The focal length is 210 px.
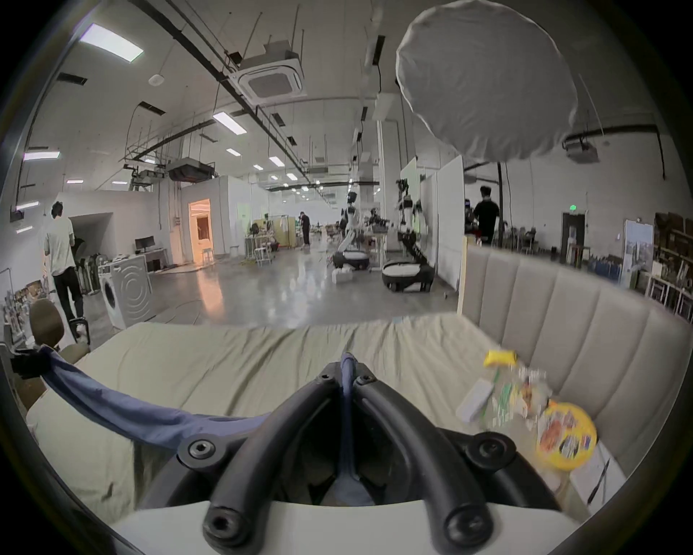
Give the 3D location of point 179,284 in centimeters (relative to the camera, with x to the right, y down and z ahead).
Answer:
(-388.7, 15.2, 374.7)

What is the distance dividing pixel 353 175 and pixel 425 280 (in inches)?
245.70

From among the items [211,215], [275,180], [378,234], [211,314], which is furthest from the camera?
[275,180]

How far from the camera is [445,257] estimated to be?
2.850 meters

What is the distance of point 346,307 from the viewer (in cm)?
239.5

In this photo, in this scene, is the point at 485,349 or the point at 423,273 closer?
the point at 485,349

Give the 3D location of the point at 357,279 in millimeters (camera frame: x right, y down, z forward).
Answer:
(190, 31, 3475)

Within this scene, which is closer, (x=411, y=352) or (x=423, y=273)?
(x=411, y=352)

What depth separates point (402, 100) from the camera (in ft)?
15.381

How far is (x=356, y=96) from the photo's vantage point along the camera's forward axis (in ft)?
15.246

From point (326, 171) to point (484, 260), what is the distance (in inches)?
304.59

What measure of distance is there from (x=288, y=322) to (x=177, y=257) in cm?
662.8

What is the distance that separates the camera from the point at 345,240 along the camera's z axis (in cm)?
395.5

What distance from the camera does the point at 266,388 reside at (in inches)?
20.44

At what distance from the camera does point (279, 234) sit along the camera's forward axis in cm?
695.8

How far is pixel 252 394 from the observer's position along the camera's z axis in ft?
1.601

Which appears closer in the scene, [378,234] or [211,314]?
[211,314]

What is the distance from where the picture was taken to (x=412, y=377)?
1.800 ft

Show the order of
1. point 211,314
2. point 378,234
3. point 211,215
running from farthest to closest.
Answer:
point 211,215 > point 378,234 > point 211,314

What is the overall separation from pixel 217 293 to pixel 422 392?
3575 mm

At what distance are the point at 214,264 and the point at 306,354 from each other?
6438mm

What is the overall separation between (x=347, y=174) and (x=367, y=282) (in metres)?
5.794

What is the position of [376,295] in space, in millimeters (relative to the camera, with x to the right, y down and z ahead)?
(404, 236, 2703)
